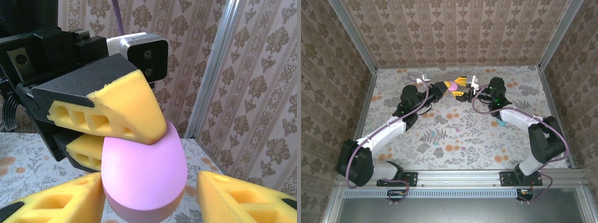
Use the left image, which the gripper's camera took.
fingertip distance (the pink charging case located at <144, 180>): 2 centimetres.
